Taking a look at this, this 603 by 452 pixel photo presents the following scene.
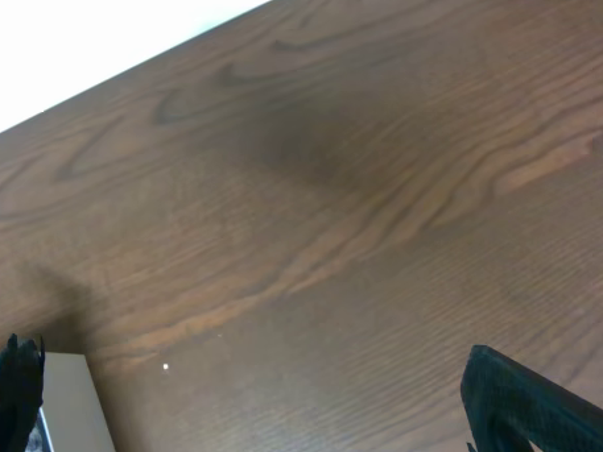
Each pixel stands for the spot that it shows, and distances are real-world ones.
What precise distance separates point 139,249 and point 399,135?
0.303 meters

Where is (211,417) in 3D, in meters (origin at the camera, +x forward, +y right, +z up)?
(0.388, -0.083, -0.176)

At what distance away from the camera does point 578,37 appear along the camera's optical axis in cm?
48.5

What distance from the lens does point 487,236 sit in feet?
1.389

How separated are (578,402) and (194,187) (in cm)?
42.9

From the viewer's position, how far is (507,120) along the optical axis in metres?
0.461

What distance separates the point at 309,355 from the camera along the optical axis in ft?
1.312

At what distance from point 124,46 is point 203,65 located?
100mm

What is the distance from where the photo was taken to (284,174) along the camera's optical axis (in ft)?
1.511

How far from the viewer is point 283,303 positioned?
0.416 meters

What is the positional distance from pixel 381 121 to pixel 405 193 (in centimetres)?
8.6

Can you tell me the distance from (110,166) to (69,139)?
75 millimetres

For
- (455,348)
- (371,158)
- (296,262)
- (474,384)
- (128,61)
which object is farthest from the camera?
(128,61)

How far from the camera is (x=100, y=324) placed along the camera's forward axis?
1.384 feet

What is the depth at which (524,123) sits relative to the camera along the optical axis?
45.8 centimetres

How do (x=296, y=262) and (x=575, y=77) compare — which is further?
(x=575, y=77)

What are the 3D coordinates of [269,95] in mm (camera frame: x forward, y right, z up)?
(494, -38, 151)

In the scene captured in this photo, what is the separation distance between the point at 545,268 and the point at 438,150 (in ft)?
0.479

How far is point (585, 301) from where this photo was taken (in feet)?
1.311

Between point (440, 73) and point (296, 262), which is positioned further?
point (440, 73)

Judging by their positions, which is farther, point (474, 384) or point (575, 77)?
point (575, 77)

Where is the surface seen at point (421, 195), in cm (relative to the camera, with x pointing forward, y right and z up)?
(44.1, 11.7, 3.0)

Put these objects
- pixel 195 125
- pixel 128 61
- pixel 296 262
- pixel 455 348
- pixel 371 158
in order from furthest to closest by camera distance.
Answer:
pixel 128 61 > pixel 195 125 > pixel 371 158 > pixel 296 262 > pixel 455 348
